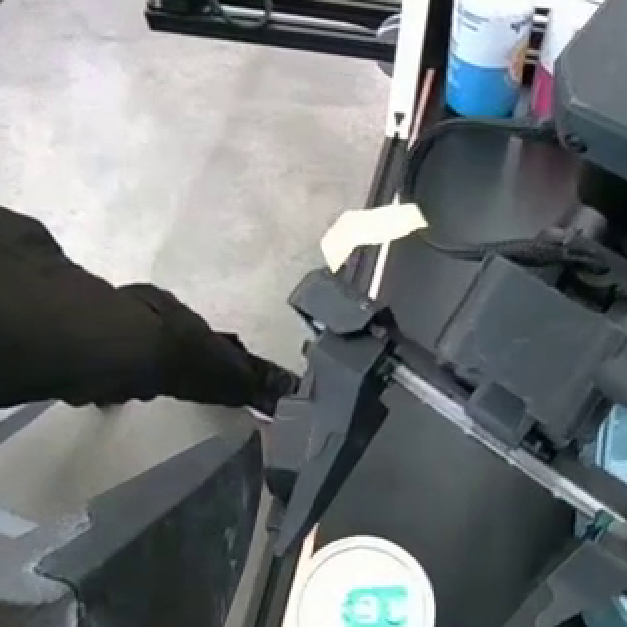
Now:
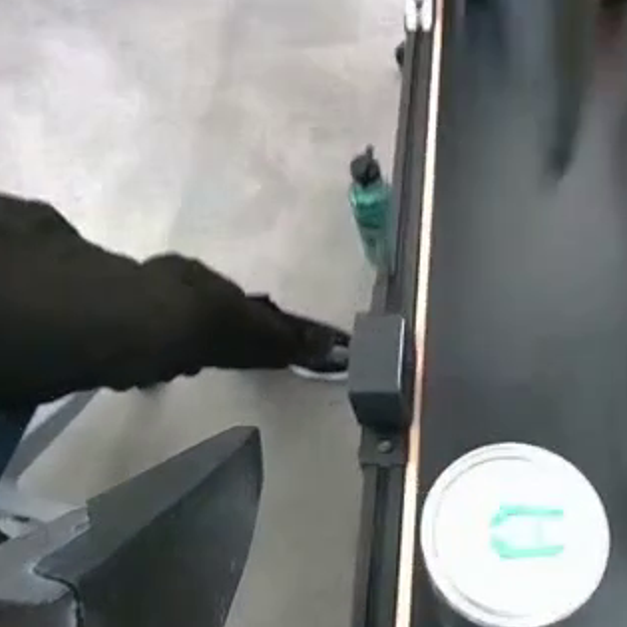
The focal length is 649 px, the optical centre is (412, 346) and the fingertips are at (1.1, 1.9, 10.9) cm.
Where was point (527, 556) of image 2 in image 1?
out of view
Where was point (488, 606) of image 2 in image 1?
out of view
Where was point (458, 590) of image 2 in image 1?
out of view
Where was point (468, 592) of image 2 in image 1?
out of view
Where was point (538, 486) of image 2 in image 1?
[389, 575]
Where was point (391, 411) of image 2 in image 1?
[289, 486]
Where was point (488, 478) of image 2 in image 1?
[353, 562]
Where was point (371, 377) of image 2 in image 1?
[282, 456]
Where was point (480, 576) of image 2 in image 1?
out of view
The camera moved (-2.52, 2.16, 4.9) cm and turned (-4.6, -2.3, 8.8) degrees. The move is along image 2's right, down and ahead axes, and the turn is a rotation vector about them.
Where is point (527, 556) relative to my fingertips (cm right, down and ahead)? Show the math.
Match in image 1: out of view, so can't triangulate
Depth ≈ 18.4 cm
Right of the camera = (x - centre x) × depth / focal length = (527 - 412) × 18.4 / 649 = 3.3 cm
Down from the camera = (y - centre y) × depth / focal length = (556 - 346) × 18.4 / 649 = 6.0 cm
From the fingertips = (right, down, depth) - fingertips = (3.3, 6.0, 18.4) - (1.1, 1.9, 10.9) = (2.2, 4.1, 7.5) cm
Between the fingers? no
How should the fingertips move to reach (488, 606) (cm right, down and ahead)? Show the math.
Match in image 1: out of view, so can't triangulate
Depth ≈ 17.8 cm
Right of the camera = (x - centre x) × depth / focal length = (488 - 412) × 17.8 / 649 = 2.1 cm
Down from the camera = (y - centre y) × depth / focal length = (606 - 346) × 17.8 / 649 = 7.1 cm
From the fingertips = (right, down, depth) - fingertips = (2.1, 7.1, 17.8) - (1.1, 1.9, 10.9) = (1.0, 5.2, 6.9) cm
Between the fingers? no
